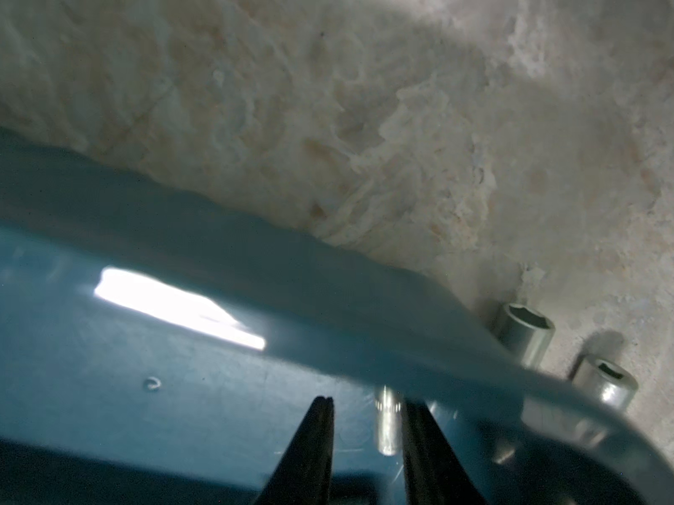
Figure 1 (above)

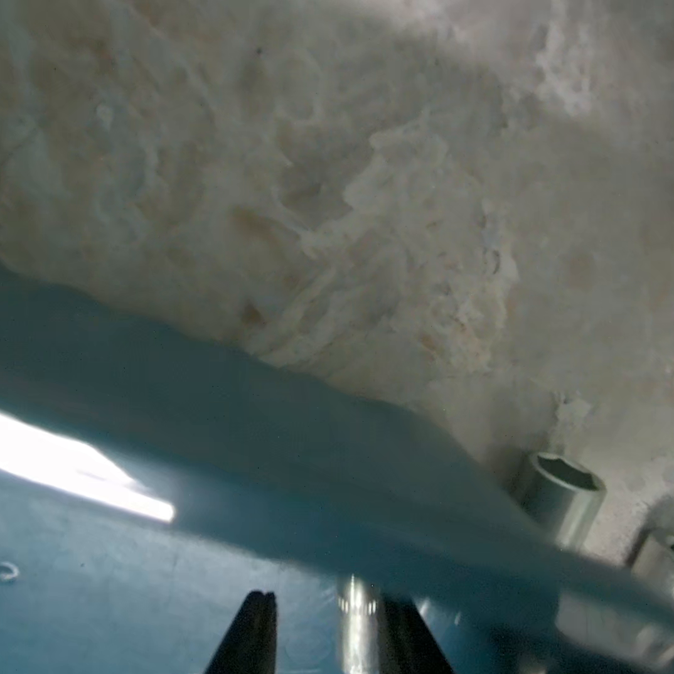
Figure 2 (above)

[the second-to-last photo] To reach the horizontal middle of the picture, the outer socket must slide left.
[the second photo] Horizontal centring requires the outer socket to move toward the left.
